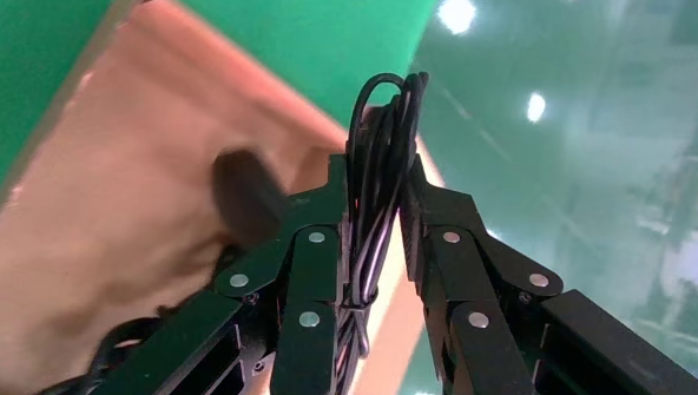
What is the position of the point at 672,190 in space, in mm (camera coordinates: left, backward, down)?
(-1662, -2636, -38)

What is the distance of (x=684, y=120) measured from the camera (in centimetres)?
266.4

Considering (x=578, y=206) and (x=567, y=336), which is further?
(x=578, y=206)

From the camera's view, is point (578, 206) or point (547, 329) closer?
point (547, 329)

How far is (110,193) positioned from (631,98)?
2504 mm

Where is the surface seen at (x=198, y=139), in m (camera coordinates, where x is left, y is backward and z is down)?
(0.092, -0.312, -0.036)

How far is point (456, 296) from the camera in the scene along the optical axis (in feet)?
0.306

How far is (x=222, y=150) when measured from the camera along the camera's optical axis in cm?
32.4

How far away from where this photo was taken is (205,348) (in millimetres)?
86

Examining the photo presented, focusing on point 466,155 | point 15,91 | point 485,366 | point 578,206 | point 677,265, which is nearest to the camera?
point 485,366

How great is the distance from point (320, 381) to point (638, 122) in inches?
105.44

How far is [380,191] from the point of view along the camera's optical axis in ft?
0.473

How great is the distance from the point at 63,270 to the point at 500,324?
257 millimetres

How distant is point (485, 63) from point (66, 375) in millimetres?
1459

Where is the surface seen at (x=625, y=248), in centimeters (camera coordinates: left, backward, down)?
(-130.0, -243.2, 23.7)

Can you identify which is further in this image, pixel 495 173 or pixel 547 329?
pixel 495 173

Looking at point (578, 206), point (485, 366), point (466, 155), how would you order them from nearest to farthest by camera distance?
point (485, 366) < point (466, 155) < point (578, 206)

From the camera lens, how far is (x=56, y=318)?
27.4 centimetres

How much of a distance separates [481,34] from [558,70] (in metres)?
0.481

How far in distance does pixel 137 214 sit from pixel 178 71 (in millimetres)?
86

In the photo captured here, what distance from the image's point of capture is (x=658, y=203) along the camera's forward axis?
254.6 cm

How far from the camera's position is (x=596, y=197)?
2177mm

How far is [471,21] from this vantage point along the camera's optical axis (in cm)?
148.6
